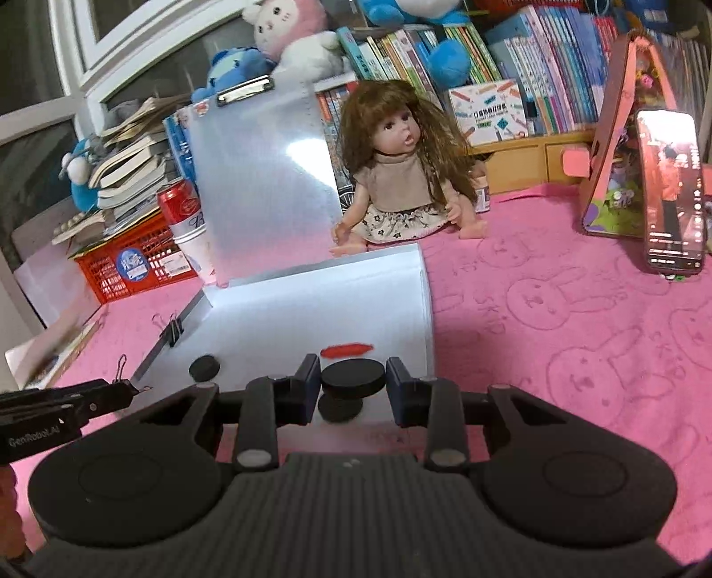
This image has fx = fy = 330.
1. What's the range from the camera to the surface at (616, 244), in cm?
29.9cm
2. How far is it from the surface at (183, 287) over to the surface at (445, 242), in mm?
467mm
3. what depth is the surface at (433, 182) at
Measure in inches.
16.7in
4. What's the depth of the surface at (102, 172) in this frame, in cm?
48.8cm
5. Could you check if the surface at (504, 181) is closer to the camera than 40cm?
no
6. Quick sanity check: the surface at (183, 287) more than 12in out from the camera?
yes
